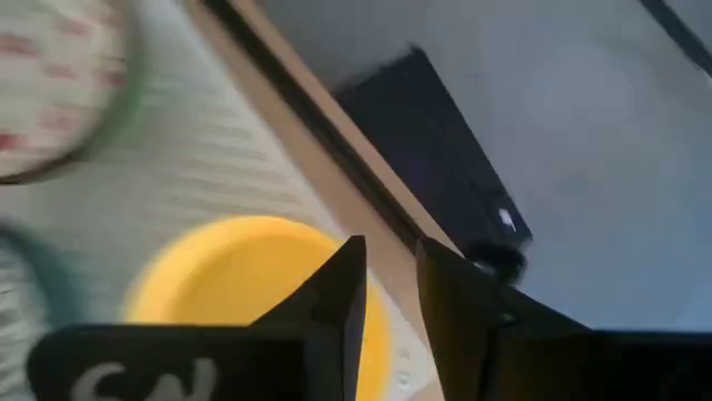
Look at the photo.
line length the surface at [443, 323] to the surface at [444, 291] (centimeters):
0.8
farther from lens, the surface at [461, 336] or the surface at [284, 358]:
surface at [461, 336]
camera range to the surface at [444, 291] (centimeters):
8.2
depth of the surface at [443, 323] (centimeters):
8.3
measured depth of the surface at [480, 282] (centimeters):
7.6
greater camera distance (the surface at [476, 297], the surface at [586, 338]):
surface at [476, 297]
